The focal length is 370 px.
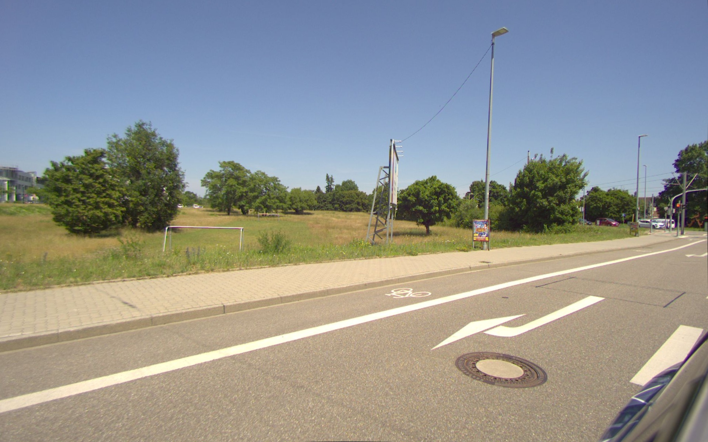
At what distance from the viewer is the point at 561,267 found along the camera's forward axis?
11.0 m

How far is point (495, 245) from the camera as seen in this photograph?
53.2 feet

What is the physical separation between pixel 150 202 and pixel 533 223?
49368 mm

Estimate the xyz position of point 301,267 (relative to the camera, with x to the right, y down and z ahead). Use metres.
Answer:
(-1.15, 1.19, 8.85)

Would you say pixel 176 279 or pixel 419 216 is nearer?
pixel 176 279

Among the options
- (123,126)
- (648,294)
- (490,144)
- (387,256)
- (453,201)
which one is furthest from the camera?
(123,126)

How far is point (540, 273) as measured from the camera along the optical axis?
9608 mm

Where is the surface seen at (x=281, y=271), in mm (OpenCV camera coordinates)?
(-1539, 1203, 8358)

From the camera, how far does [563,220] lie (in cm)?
4660

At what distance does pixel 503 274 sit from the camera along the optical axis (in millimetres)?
9414

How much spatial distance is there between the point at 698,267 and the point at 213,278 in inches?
583

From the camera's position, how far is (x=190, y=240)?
3820 centimetres

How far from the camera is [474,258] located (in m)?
11.9

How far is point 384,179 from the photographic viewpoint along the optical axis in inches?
1187

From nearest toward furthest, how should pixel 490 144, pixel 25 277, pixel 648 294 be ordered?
1. pixel 25 277
2. pixel 648 294
3. pixel 490 144

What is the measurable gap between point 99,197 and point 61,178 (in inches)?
146

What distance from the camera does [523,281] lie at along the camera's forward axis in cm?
836

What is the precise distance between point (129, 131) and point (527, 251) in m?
46.6

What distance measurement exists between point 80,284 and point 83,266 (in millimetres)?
1389

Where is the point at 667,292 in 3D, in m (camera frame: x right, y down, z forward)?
(6.58, 1.50, 7.57)

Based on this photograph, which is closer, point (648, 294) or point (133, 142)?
point (648, 294)

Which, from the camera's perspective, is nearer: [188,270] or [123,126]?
[188,270]

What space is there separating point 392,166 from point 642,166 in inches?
958
